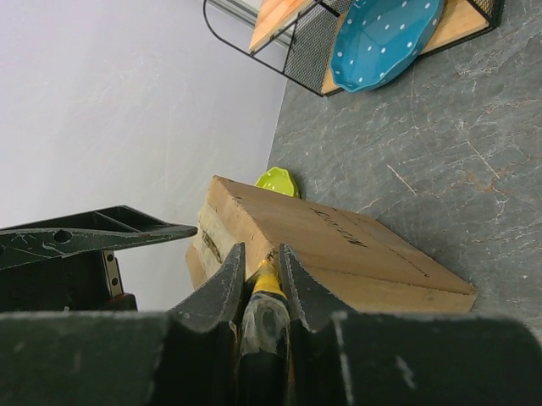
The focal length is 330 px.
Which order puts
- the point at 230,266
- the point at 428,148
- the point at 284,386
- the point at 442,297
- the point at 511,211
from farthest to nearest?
the point at 428,148 > the point at 511,211 > the point at 442,297 > the point at 230,266 > the point at 284,386

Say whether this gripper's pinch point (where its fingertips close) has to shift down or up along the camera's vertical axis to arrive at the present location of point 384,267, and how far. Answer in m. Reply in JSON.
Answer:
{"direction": "down", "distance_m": 0.029}

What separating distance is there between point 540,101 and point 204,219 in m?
0.322

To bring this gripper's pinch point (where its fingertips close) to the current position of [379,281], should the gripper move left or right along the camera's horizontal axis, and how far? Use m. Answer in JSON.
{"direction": "right", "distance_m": 0.079}

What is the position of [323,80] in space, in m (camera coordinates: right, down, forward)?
(0.098, -0.226, 0.605)

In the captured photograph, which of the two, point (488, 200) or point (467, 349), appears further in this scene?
point (488, 200)

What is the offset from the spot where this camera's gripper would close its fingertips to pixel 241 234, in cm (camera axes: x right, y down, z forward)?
(-1.7, 0.1, 8.3)

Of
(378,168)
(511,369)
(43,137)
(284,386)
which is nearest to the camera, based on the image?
(511,369)

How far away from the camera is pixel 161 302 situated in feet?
2.317

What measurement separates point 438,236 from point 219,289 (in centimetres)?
32.1

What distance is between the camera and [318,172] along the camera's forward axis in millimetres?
567

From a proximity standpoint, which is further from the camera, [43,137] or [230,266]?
[43,137]

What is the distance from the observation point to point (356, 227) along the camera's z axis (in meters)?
0.341

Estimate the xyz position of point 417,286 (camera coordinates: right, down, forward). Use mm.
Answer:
(114, 64, 254)

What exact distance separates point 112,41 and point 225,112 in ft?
0.877

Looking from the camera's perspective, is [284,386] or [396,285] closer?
[284,386]

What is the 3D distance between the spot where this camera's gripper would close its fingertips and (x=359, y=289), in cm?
10.5

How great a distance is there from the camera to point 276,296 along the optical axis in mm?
89

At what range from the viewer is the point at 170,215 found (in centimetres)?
71.5

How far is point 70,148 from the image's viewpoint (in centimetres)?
62.4

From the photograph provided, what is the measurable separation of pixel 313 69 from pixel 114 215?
527 mm

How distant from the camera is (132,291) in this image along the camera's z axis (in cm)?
67.8

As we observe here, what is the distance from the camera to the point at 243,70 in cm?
79.4

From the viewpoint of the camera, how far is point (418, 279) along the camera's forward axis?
0.267m

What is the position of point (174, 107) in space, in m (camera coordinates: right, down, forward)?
(-0.206, -0.209, 0.717)

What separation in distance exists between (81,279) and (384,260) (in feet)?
0.788

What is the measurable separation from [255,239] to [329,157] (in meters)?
0.365
